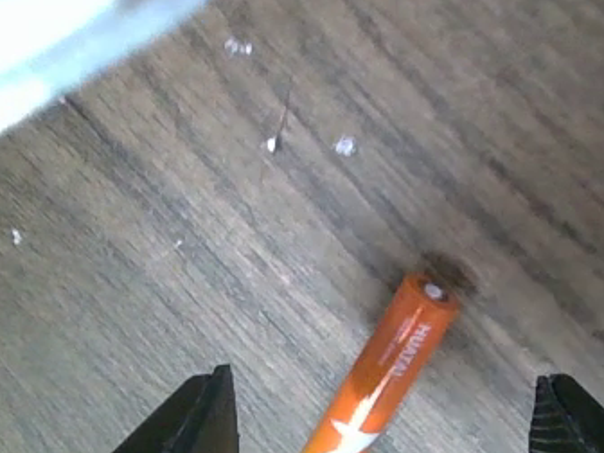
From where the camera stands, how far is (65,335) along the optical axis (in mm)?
152

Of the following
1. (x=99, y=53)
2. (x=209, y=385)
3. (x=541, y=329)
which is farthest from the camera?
(x=99, y=53)

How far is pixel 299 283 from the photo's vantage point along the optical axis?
130 millimetres

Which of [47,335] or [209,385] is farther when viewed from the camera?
[47,335]

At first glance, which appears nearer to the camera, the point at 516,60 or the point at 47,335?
the point at 516,60

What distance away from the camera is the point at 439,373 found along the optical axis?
124 mm

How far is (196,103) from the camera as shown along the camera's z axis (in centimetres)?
13.1

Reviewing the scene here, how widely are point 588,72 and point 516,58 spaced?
0.012 meters

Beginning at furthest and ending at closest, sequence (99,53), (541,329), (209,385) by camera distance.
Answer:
(99,53) > (541,329) > (209,385)

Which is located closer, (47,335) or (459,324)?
(459,324)

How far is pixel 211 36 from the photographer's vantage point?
0.128 meters

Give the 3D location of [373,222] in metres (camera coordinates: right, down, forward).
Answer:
(0.013, -0.001, 0.123)

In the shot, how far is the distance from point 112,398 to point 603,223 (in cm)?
10.2

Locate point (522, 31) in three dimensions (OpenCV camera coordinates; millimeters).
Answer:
(35, -31, 107)

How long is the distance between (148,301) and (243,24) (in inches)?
2.23

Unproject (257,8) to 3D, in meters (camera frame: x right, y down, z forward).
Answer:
(-0.008, -0.039, 0.123)

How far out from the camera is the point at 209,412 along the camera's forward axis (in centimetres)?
8.6

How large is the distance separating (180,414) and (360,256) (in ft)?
0.165

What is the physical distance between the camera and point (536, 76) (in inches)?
4.24

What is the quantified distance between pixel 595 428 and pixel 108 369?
0.340 ft

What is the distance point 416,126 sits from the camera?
11.7 cm

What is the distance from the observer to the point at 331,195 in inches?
4.91
